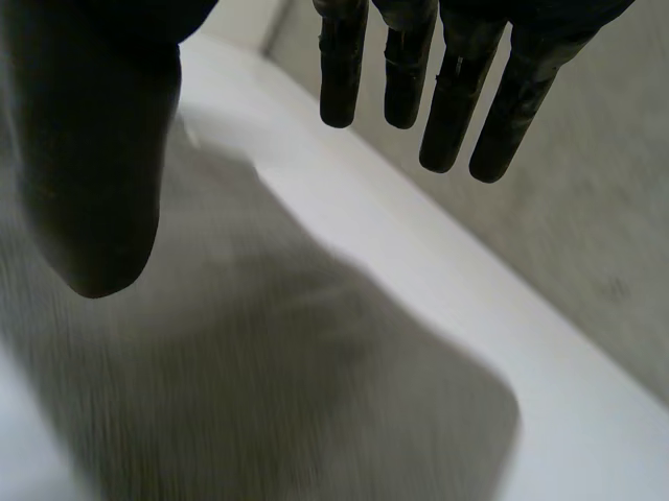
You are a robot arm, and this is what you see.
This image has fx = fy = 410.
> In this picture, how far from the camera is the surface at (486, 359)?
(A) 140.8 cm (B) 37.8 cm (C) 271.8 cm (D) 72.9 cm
B
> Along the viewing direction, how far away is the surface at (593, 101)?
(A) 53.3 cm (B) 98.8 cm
A
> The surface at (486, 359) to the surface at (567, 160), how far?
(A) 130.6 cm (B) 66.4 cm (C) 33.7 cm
C
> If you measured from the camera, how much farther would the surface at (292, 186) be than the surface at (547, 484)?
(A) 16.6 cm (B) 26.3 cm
A
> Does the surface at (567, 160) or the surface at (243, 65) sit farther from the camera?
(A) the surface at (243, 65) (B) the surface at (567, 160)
A
